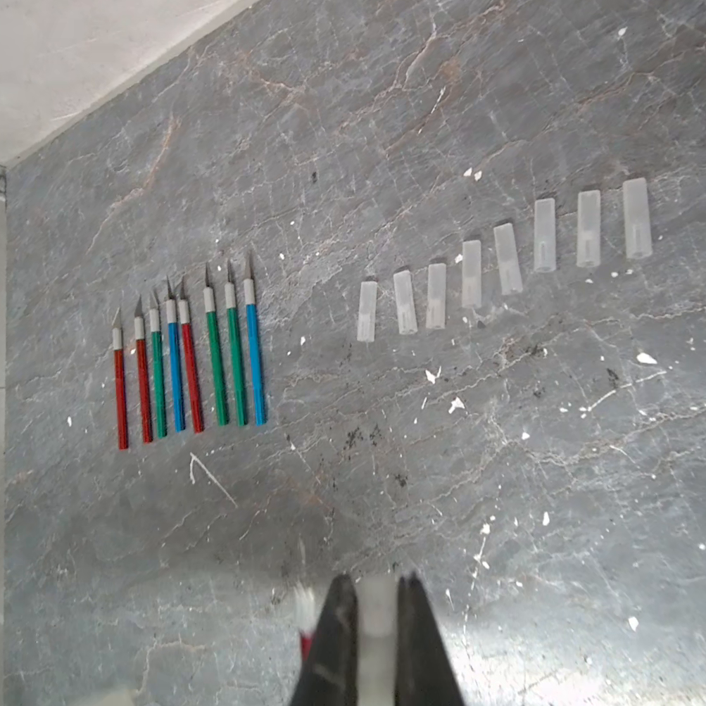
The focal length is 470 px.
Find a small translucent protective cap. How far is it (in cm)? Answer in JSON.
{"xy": [586, 215], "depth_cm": 27.0}
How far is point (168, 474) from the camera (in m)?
0.43
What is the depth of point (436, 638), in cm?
7.6
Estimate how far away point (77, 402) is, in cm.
51.3
